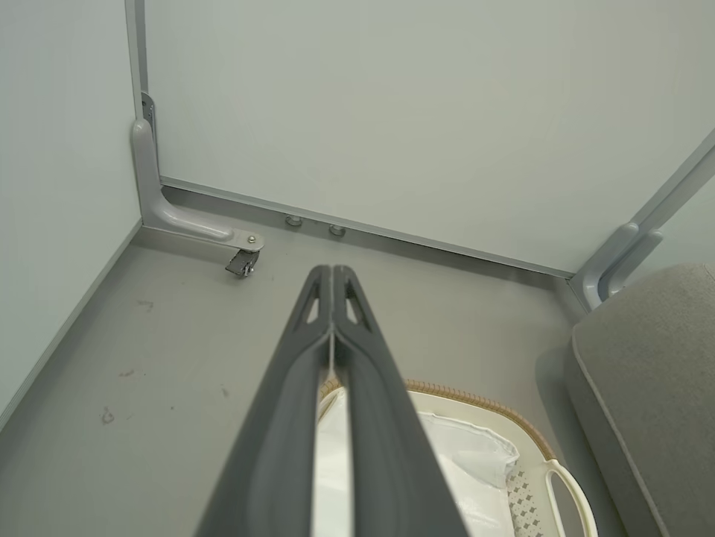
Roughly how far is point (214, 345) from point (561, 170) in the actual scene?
Approx. 70.3 centimeters.
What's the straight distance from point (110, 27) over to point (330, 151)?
Approx. 37.9 centimeters.
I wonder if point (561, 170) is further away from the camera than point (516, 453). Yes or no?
Yes.
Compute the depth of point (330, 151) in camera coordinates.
Approx. 66.2 centimeters.
